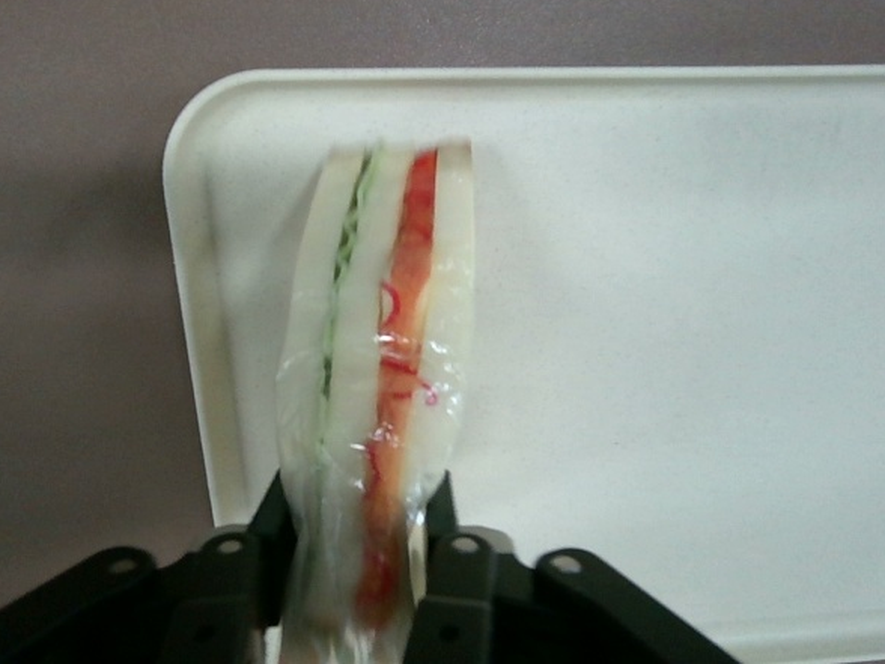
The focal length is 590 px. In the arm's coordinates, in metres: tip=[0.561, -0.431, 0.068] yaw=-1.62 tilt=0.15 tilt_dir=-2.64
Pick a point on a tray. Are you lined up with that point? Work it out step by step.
Tray: at (678, 392)
Going straight down, the gripper lands at: (365, 497)
Error right in the image: about 0.129 m
Error up in the image: about -0.005 m (as if seen from straight overhead; perspective puts the point's pixel above the landing spot)
Image right, in the arm's axes = (cos(yaw), sin(yaw)) = (cos(-1.62), sin(-1.62)) = (-0.049, -0.999)
Image up, in the arm's axes = (-sin(yaw), cos(yaw)) = (0.999, -0.049)
Move = error right * image right + error up * image up = 0.129 * (-0.049, -0.999) + (-0.005) * (0.999, -0.049) = (-0.011, -0.129) m
New position = tip + move = (0.561, -0.431) + (-0.011, -0.129) = (0.550, -0.560) m
Distance to move = sqrt((-0.011)^2 + (-0.129)^2) = 0.129 m
Lined up (within 0.02 m)? 0.129 >= 0.02, so no
